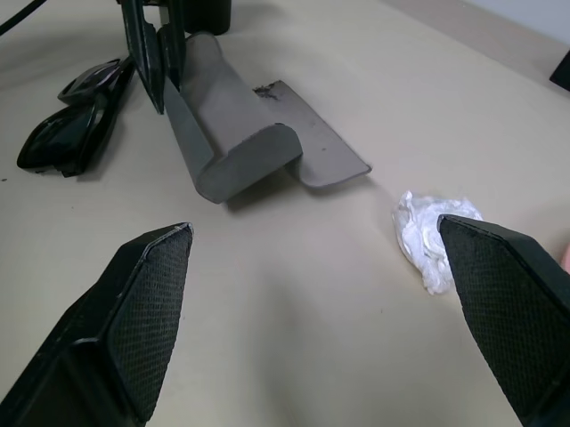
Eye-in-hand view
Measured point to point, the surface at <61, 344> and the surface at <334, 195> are 8 inches apart.
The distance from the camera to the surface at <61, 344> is 2 inches.
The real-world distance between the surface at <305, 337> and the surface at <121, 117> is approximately 9 inches.
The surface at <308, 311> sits 7 inches from the camera.
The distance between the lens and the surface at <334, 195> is 9 inches.
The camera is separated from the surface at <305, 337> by 7 inches.
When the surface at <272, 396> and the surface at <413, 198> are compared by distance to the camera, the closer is the surface at <272, 396>.
